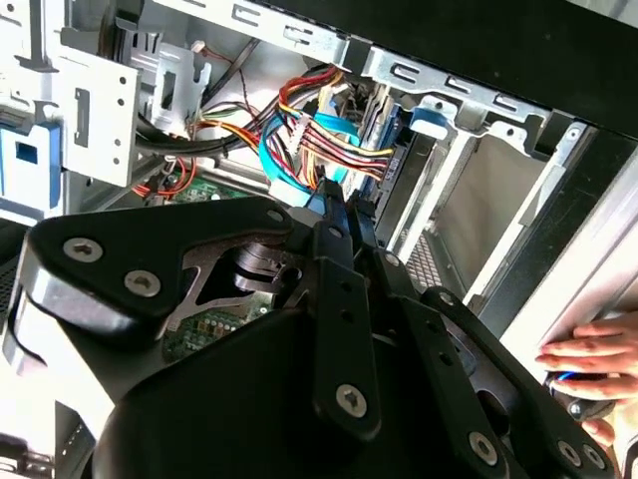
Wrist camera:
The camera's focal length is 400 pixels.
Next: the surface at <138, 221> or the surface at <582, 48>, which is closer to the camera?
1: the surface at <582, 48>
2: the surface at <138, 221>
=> 2
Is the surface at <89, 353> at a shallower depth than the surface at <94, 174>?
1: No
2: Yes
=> 2
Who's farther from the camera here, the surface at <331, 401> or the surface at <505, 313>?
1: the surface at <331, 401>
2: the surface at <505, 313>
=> 2
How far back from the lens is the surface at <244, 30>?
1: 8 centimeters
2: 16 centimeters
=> 2
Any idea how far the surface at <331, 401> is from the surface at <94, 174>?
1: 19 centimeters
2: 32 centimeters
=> 1
